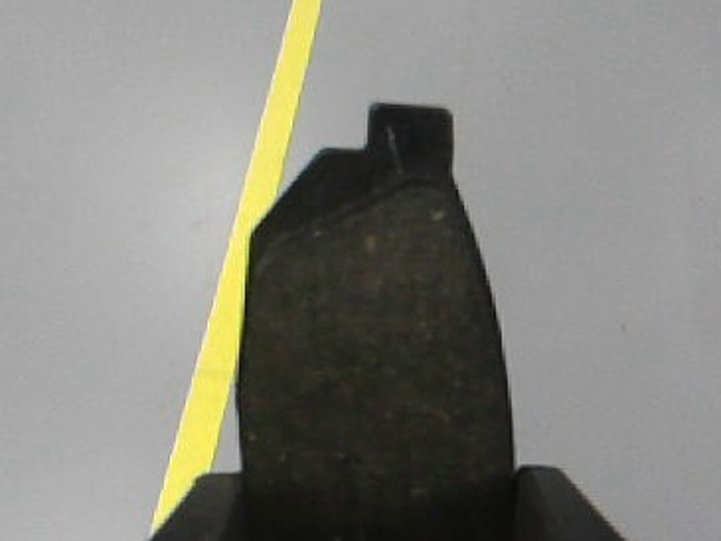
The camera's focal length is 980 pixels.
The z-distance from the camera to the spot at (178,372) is 114.7 cm.
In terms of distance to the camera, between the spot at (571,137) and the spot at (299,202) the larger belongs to the spot at (571,137).
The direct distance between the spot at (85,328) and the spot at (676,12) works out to 112.1 cm.
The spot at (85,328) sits 117.6 cm from the camera.
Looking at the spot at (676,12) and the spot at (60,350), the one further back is the spot at (676,12).
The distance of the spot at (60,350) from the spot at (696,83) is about 104.9 cm.
